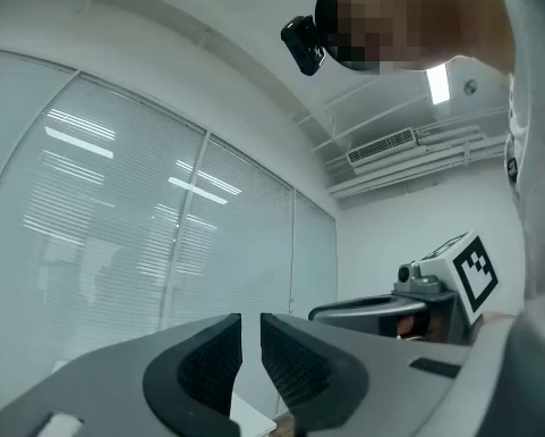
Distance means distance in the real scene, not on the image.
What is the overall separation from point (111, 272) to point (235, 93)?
183.4cm

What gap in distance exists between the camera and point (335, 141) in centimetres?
227.5

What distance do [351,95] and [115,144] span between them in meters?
2.34

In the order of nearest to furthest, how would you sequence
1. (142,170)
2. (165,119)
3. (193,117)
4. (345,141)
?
(142,170) < (165,119) < (193,117) < (345,141)

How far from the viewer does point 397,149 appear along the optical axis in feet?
5.82

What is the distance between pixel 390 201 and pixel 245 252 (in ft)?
7.06

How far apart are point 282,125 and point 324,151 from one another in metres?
0.90

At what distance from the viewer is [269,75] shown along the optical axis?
174.4cm

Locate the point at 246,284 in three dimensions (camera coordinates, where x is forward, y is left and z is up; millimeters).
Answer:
(1116, 173, -455)

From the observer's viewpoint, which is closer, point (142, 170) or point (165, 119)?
point (142, 170)

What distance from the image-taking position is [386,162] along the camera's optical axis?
1.92 m

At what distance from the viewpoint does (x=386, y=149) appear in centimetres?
182.2

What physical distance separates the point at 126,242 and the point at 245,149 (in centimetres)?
114.2

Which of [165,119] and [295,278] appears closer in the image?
[165,119]

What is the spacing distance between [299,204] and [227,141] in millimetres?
969

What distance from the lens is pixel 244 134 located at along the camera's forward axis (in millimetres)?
1447

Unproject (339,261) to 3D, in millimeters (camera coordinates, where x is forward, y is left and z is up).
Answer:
(2225, -907, -565)

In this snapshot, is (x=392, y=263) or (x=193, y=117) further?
(x=392, y=263)

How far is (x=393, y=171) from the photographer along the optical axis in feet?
6.23

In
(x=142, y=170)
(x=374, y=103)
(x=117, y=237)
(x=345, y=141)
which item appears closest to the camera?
(x=117, y=237)

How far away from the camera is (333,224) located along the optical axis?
7.832 feet

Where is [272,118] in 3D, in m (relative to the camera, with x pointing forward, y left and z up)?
(1.869, -0.025, 1.162)

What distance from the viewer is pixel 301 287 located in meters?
1.54
